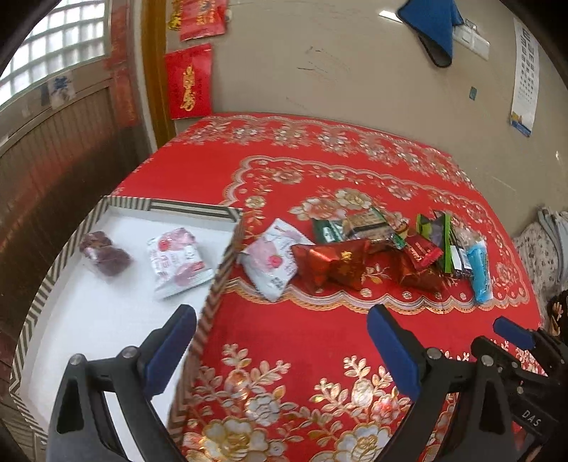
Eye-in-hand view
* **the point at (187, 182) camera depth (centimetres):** 31.8
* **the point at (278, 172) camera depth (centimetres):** 34.3
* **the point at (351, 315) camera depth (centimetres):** 19.1
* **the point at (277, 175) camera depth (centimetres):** 33.6
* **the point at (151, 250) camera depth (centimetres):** 20.0
